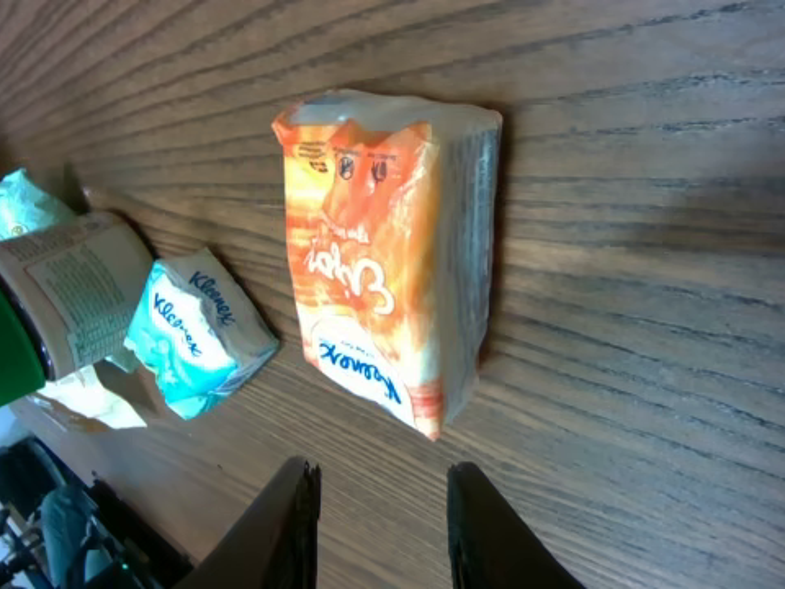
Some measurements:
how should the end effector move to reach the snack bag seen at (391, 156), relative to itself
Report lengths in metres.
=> 0.001 left, 0.052 up, 0.033 forward
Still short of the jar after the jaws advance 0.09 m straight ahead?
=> Yes.
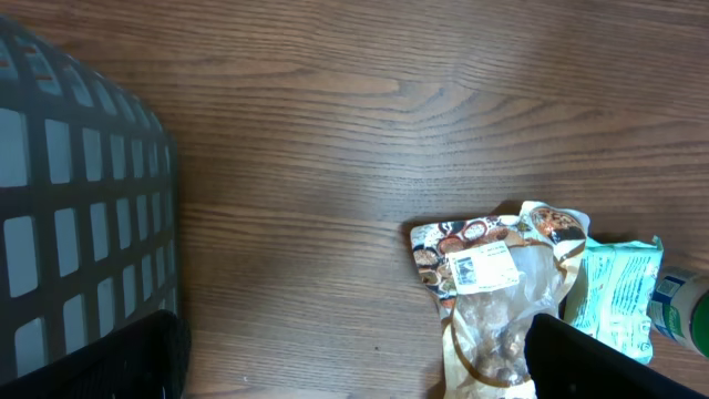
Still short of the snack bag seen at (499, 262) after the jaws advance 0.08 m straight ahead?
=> Yes.
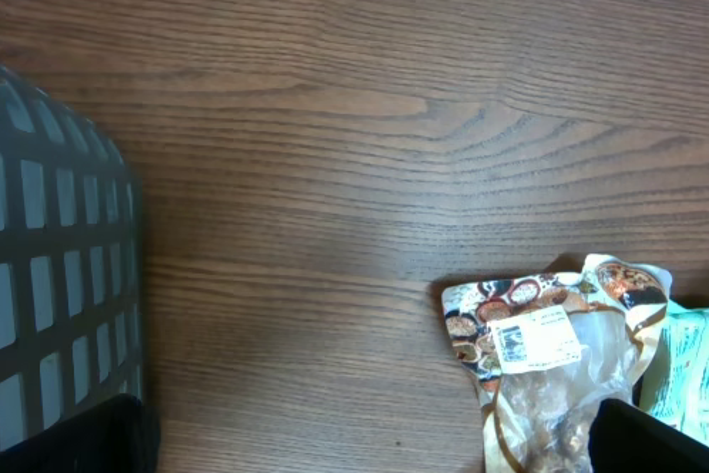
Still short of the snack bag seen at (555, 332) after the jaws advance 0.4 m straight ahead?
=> No.
